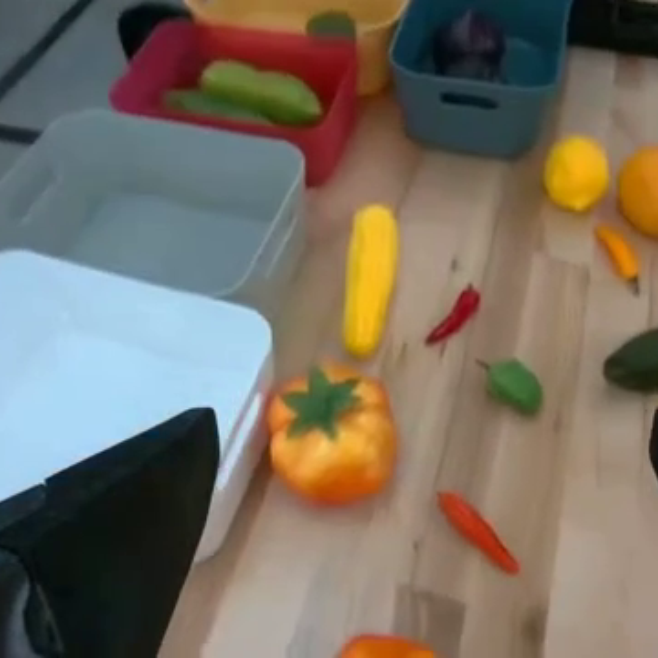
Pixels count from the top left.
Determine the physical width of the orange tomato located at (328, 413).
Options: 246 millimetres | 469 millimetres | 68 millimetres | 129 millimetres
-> 68 millimetres
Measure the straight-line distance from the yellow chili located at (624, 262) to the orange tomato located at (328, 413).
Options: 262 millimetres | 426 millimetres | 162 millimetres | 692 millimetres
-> 262 millimetres
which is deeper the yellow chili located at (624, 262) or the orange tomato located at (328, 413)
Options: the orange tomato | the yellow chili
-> the yellow chili
